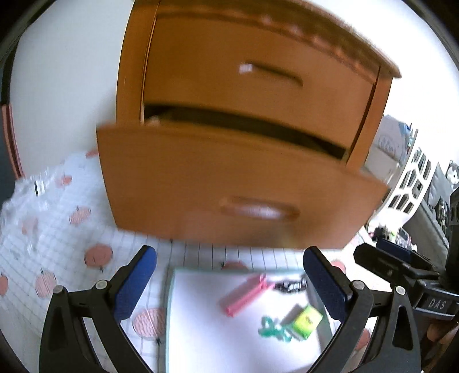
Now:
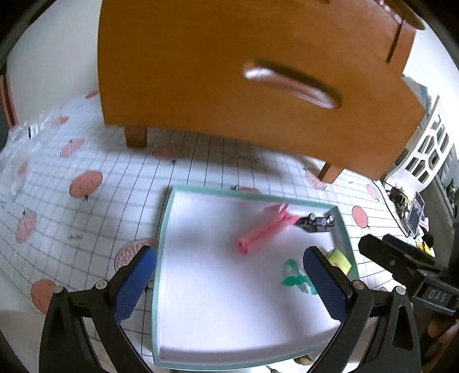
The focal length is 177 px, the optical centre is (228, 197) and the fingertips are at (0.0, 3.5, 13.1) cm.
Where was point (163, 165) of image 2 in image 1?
[163, 243]
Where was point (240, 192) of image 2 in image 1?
[227, 268]
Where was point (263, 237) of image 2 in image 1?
[246, 302]
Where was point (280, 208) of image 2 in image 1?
[261, 277]
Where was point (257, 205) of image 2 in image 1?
[241, 276]
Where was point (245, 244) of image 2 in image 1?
[231, 308]
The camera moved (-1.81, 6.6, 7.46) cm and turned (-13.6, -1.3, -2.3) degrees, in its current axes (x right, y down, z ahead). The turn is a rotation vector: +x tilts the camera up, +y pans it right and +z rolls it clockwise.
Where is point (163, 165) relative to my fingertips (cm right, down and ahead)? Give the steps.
In image 1: (163, 243)
Lens distortion: too large to triangulate
Depth by eye ~ 29.9 cm
Right of the camera ~ -11.8 cm
Down from the camera ~ -5.8 cm
From the fingertips = (right, down, depth) - fingertips = (-11.8, -5.8, 29.9) - (0.0, 3.5, 13.1) = (-11.8, -9.3, 16.8) cm
Would closing now pinch that exact spot? no
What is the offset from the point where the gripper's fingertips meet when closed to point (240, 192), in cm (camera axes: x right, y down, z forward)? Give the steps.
In image 1: (227, 268)
Lens distortion: too large to triangulate
Depth by eye ~ 26.2 cm
Right of the camera = (x - centre x) * depth / focal length = (240 - 228) * 26.2 / 177 = 1.8 cm
Down from the camera = (y - centre y) * depth / focal length = (192 - 197) * 26.2 / 177 = -0.7 cm
From the fingertips = (right, down, depth) - fingertips = (1.8, -0.7, 26.2) - (0.0, 3.5, 13.1) = (1.8, -4.2, 13.1) cm
Would closing now pinch that exact spot? no
